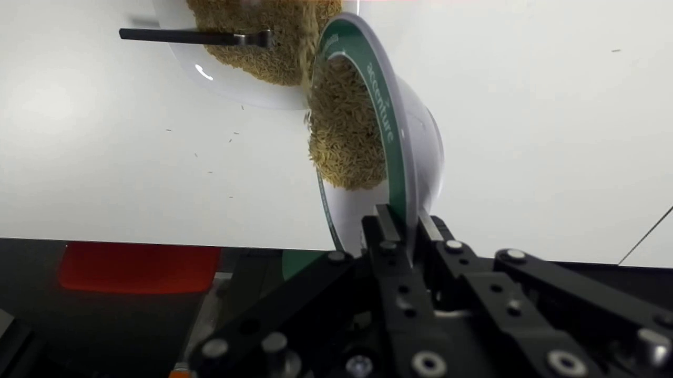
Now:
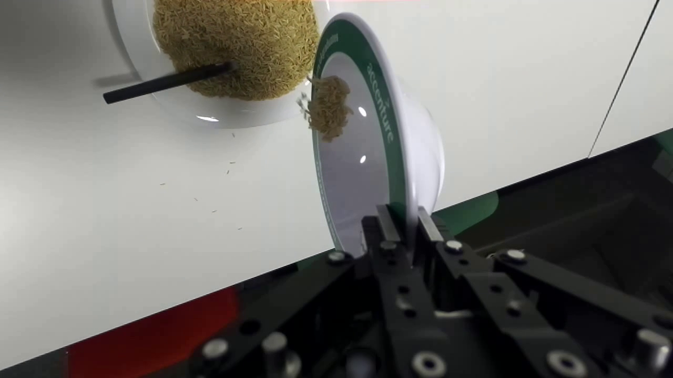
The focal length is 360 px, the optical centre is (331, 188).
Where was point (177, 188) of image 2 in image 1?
[181, 138]
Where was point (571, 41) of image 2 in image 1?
[629, 132]
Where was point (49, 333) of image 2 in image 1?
[49, 225]
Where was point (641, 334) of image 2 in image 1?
on the gripper
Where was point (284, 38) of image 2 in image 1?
[306, 29]
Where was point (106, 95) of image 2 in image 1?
[122, 30]
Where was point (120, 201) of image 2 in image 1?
[128, 132]
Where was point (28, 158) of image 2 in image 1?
[57, 66]
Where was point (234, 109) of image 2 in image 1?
[245, 83]
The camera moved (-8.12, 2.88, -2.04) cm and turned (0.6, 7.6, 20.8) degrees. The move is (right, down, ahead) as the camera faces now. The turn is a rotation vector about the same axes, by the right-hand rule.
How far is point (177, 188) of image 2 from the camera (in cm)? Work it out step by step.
Same point in image 1: (181, 138)
Lens distortion: small
With the camera's turn undone = (181, 138) rotated by (-0.6, -7.6, -20.8) degrees = (114, 208)
Disparity in x = 114 - 177 = -63 px
Pixels from centre = 114 - 331 = -217 px
Depth = (focal length * move right - pixels from centre * move ahead) / disparity = (360 * (-8.12) - (-217) * (-2.04)) / (-63) = (-2923.2 - 442.68) / (-63) = -3365.88 / (-63) = 53.4 cm
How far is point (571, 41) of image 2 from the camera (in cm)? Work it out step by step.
Same point in image 1: (629, 132)
Lens distortion: small
With the camera's turn undone = (629, 132) rotated by (-0.6, -7.6, -20.8) degrees = (523, 56)
Disparity in x = 523 - 571 = -48 px
Pixels from centre = 523 - 331 = 192 px
Depth = (focal length * move right - pixels from centre * move ahead) / disparity = (360 * (-8.12) - 192 * (-2.04)) / (-48) = (-2923.2 - (-391.68)) / (-48) = -2531.52 / (-48) = 52.7 cm
